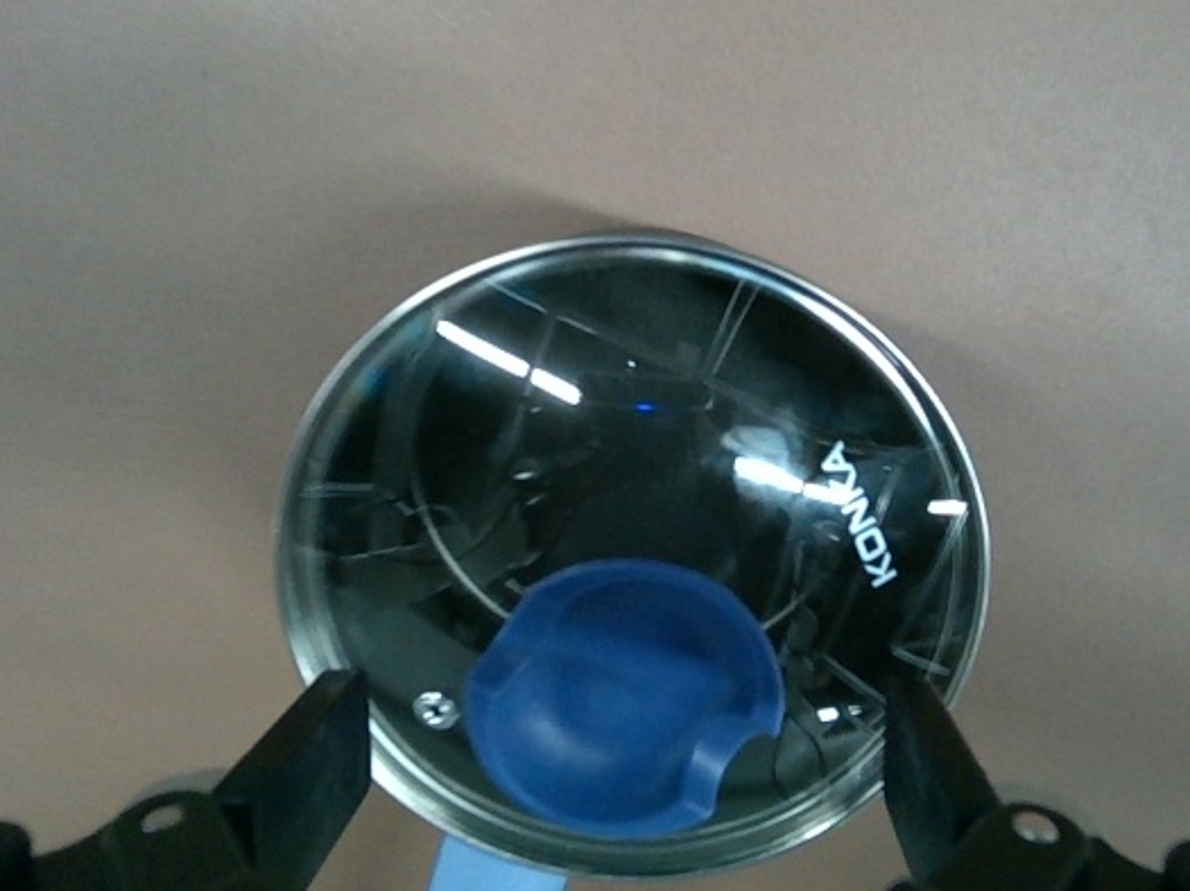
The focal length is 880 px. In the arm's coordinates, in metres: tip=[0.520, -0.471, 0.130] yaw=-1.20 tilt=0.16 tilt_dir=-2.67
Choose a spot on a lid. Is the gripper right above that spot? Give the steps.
Lid: at (643, 396)
Spot straight below the gripper: (629, 710)
Gap right in the image ≈ 0.002 m
Gap up in the image ≈ 0.044 m
Image right, in the arm's axes = (cos(yaw), sin(yaw)) = (cos(-1.20), sin(-1.20)) = (0.362, -0.932)
Image up, in the arm's axes = (-sin(yaw), cos(yaw)) = (0.932, 0.362)
Move = gap right × image right + gap up × image up = 0.002 × (0.362, -0.932) + 0.044 × (0.932, 0.362) = (0.042, 0.014) m
New position = tip + move = (0.520, -0.471) + (0.042, 0.014) = (0.562, -0.457) m
Distance to move = √(0.042² + 0.014²) = 0.044 m
Lined up (within 0.02 m)? 0.044 ≥ 0.02, so no
